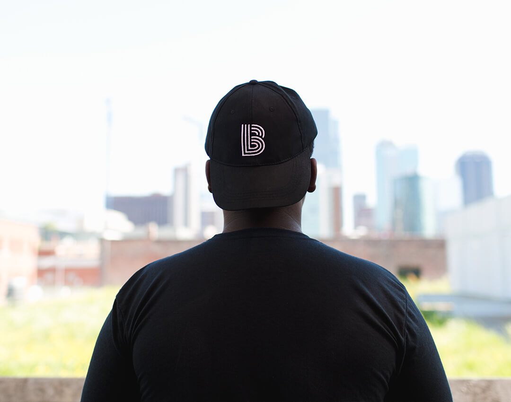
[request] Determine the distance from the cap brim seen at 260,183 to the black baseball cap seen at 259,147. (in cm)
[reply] about 6.2 cm
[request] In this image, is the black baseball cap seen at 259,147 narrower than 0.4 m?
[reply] yep
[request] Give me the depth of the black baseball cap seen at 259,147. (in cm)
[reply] about 108.6 cm
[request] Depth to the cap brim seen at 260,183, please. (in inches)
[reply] about 42.8 in
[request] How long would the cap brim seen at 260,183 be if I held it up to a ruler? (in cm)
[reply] about 16.9 cm
